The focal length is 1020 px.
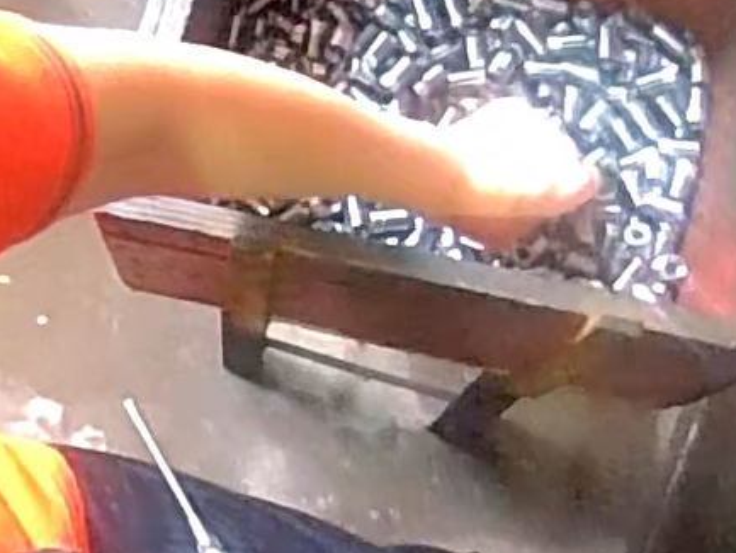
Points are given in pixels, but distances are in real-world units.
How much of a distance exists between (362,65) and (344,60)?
0.49 inches

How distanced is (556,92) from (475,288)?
7.80 inches

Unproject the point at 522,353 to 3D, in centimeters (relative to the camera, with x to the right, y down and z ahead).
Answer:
(8.8, 4.4, 60.0)

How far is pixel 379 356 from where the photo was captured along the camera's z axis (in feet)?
3.35

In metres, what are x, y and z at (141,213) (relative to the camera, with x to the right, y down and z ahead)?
(-0.112, -0.031, 0.496)

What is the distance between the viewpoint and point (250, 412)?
101.9cm

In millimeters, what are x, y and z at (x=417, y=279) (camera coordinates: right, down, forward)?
(24, 1, 520)

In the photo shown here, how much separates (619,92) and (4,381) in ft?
2.19

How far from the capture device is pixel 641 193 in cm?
64.7

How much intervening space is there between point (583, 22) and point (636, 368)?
22.2cm

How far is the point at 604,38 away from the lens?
0.66 meters

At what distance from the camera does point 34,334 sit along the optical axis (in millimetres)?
1019

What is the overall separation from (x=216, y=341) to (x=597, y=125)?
0.50 meters

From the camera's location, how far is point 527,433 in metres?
1.03

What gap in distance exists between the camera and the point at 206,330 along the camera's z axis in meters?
1.03

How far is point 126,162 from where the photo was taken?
39.9 centimetres

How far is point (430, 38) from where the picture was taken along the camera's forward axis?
0.65m

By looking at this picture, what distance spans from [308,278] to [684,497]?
53.5cm
